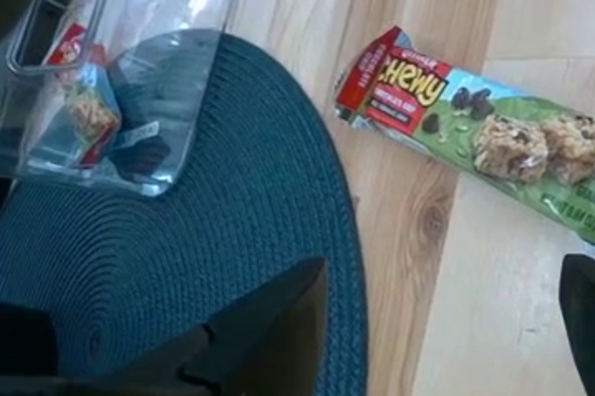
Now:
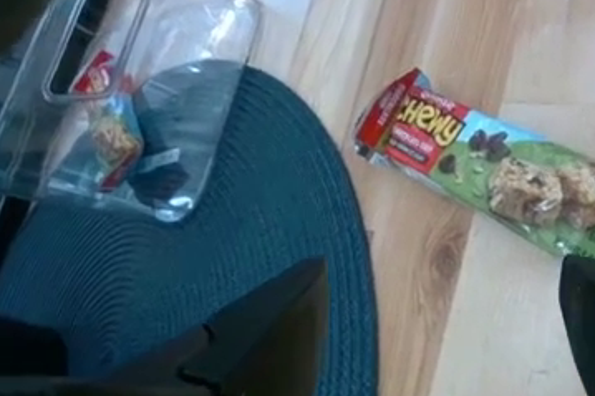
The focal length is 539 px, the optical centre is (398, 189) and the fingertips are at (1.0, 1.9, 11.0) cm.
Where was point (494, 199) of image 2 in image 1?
[479, 158]
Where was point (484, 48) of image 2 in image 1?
[466, 3]
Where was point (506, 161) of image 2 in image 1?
[490, 118]
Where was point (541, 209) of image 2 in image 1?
[527, 166]
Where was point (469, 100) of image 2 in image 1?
[452, 57]
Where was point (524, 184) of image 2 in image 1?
[509, 141]
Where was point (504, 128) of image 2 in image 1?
[487, 85]
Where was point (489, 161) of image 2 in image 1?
[473, 119]
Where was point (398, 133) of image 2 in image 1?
[380, 94]
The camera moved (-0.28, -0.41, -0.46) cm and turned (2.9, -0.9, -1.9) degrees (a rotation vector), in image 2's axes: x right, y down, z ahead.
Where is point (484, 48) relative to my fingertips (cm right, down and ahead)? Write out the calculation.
Same point in image 1: (466, 3)
Lens distortion: small, but there's too little parallax to triangulate reliably
Estimated depth ≈ 22.4 cm
Right of the camera = (x − centre x) × depth / focal length = (484 − 398) × 22.4 / 539 = 3.6 cm
Down from the camera = (y − centre y) × depth / focal length = (48 − 189) × 22.4 / 539 = -5.9 cm
Offset = (right, down, depth) − fingertips = (3.6, -5.9, 22.4) − (1.0, 1.9, 11.0) = (2.6, -7.8, 11.4) cm
Between the fingers? no
